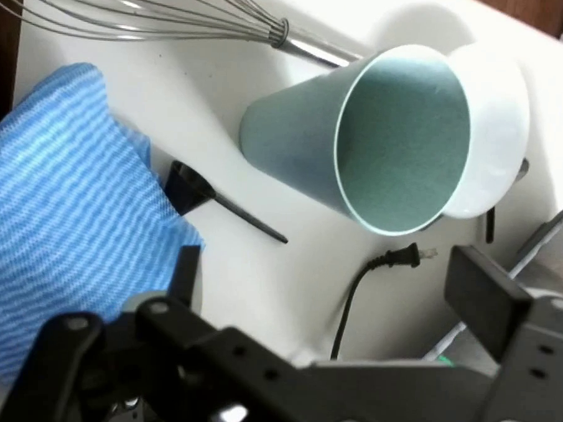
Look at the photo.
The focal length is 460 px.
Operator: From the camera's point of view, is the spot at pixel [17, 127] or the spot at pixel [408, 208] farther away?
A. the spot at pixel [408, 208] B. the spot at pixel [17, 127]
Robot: A
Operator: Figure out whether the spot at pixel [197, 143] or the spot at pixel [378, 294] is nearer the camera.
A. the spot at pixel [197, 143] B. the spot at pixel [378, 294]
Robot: A
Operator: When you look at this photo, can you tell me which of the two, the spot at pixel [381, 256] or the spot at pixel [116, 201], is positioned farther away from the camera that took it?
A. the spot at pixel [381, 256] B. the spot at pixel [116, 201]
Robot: A
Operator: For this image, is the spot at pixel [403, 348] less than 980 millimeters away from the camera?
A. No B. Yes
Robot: B
